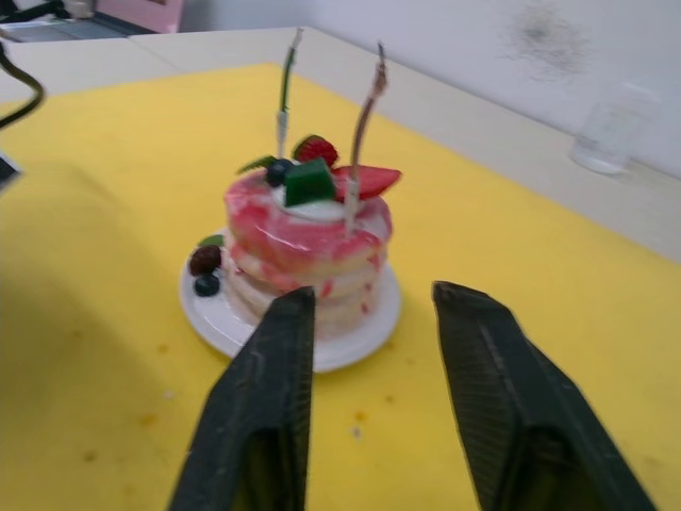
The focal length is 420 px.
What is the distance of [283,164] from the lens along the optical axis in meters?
0.19

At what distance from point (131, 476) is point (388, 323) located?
0.424ft

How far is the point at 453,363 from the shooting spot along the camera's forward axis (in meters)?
0.08

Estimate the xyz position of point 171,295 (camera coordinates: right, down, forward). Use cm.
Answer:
(-9.1, 2.3, 22.4)

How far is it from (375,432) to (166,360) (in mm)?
101

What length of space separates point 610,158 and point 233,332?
0.51 meters

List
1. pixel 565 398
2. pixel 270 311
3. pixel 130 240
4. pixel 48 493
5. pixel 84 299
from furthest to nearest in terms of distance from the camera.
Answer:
pixel 130 240 > pixel 84 299 > pixel 48 493 > pixel 270 311 > pixel 565 398

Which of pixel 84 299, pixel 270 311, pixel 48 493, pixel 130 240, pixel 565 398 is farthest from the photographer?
pixel 130 240

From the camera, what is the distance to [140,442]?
16.2 cm

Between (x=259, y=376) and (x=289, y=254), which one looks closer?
(x=259, y=376)

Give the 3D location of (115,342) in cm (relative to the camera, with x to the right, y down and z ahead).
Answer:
(-10.6, 4.2, 19.5)

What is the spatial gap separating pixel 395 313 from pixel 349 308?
0.113 ft

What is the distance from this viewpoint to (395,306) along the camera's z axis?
0.741ft

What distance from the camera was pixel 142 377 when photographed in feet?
0.60

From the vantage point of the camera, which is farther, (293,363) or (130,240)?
(130,240)

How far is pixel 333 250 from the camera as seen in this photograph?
0.18 metres

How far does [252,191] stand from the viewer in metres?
0.19

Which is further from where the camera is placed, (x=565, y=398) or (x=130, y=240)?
(x=130, y=240)

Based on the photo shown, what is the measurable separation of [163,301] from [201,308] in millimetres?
27

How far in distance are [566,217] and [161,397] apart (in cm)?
35.4

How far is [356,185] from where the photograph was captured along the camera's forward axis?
16.9 centimetres

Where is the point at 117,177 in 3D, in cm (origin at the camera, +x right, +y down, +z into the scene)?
(-16.1, -5.5, 30.0)

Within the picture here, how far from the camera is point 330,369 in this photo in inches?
8.07
